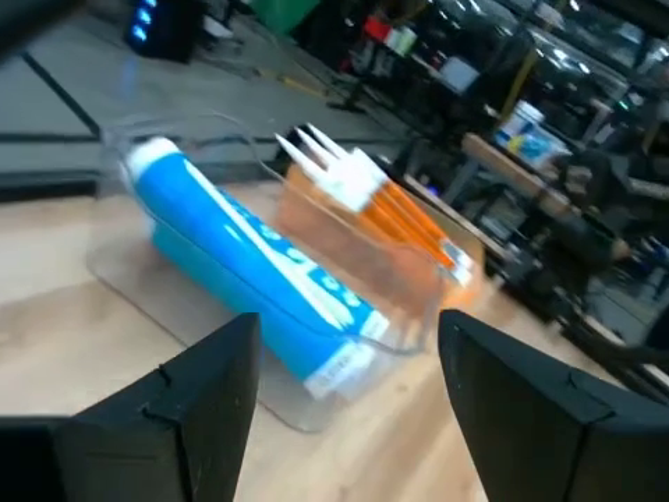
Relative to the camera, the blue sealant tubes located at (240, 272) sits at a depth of 30.7 cm.
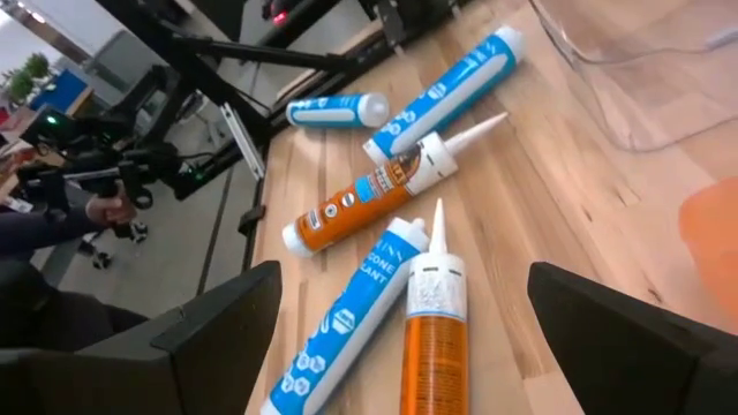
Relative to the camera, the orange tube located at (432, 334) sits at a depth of 27.1 cm.
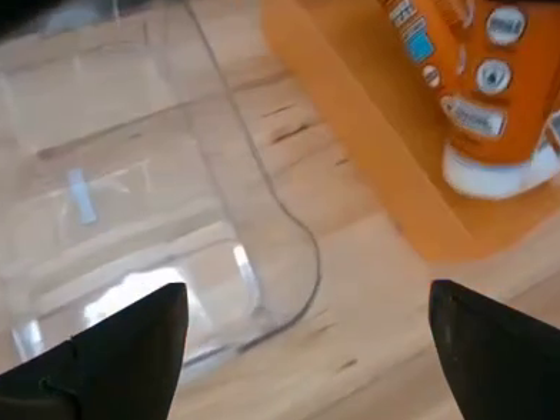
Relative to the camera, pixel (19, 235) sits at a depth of 29.0 cm.
